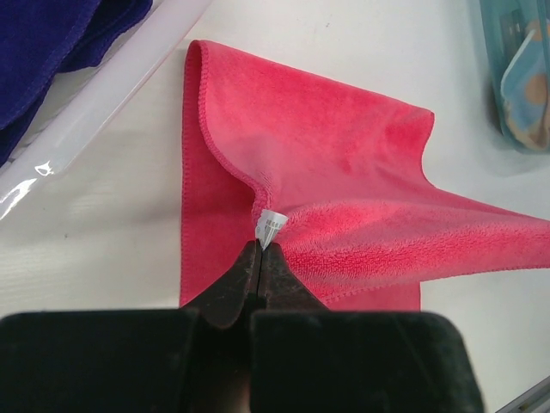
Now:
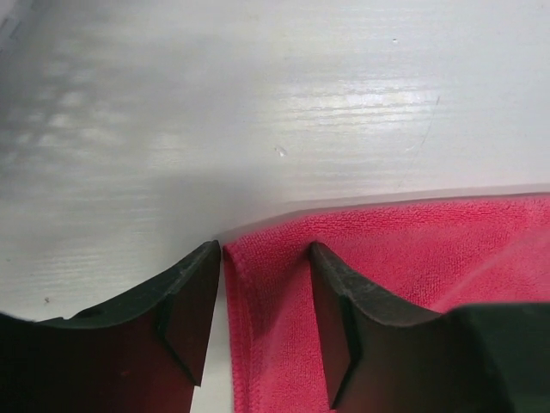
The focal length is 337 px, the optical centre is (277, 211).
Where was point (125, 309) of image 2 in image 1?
on the gripper
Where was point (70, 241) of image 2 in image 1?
[85, 197]
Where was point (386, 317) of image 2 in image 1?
on the gripper
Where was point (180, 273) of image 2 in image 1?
on the gripper
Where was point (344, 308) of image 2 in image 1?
on the gripper
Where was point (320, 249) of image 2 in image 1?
on the gripper
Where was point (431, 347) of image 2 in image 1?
on the gripper
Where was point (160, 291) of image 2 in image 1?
on the gripper
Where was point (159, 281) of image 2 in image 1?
on the gripper
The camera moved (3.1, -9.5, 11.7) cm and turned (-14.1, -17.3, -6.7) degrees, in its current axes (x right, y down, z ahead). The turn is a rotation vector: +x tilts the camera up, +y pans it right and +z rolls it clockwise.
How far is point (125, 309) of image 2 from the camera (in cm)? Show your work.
In image 1: it moves with the camera, so can't triangulate
Depth ≈ 7.7 cm
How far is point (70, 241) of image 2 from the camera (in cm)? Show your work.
In image 1: (85, 197)
Lens distortion: small
With the camera's turn undone = (85, 197) rotated by (14.1, 17.3, 6.7) degrees = (205, 102)
Disparity in y = 102 - 241 = -139 px
Pixels from centre = 102 - 211 = -109 px
Depth = (focal length * move down - pixels from centre * move ahead) / disparity = (337 * (-9.5) - (-109) * 11.7) / (-139) = (-3201.5 - (-1275.3)) / (-139) = -1926.2 / (-139) = 13.9 cm
